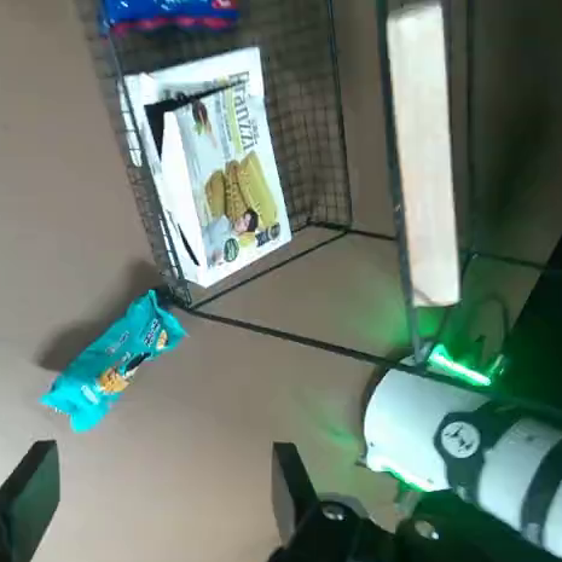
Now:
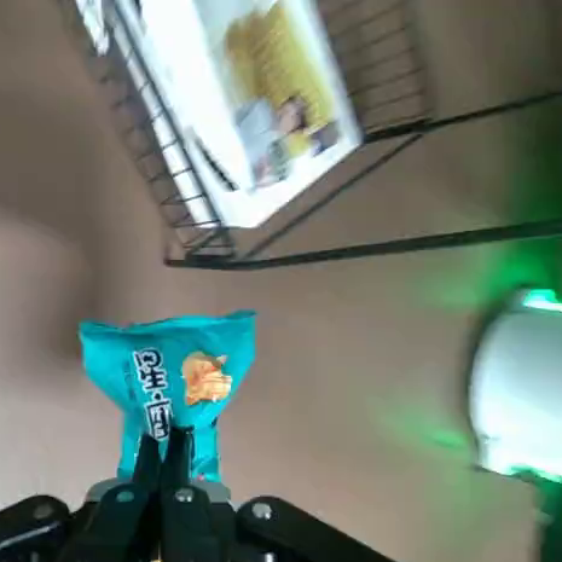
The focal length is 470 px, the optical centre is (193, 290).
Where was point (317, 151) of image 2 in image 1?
[260, 243]
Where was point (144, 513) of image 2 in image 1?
on the gripper
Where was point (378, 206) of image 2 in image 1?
[317, 268]
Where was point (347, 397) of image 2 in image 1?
[266, 396]
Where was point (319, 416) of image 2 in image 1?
[243, 405]
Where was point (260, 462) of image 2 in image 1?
[194, 427]
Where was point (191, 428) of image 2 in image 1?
moved
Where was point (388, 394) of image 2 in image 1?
[299, 400]
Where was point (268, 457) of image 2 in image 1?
[200, 425]
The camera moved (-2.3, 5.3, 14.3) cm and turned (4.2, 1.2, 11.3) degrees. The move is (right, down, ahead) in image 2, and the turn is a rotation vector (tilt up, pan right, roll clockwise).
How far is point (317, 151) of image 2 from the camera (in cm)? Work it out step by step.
Same point in image 1: (260, 243)
Lens distortion: small
Without the rotation = (260, 243) rotated by (-4.2, -1.2, -11.3) degrees = (243, 266)
Shift in y = 266 - 151 = 115 px
Pixels from centre = 266 - 290 = -24 px
Depth = (focal length · move down - pixels from centre · move ahead) / shift = (470 · 5.3 - (-24) · 14.3) / 115 = (2491 - (-343.2)) / 115 = 2834.2 / 115 = 24.6 cm
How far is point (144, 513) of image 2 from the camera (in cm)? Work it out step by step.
Same point in image 1: it moves with the camera, so can't triangulate
Estimated depth ≈ 10.4 cm
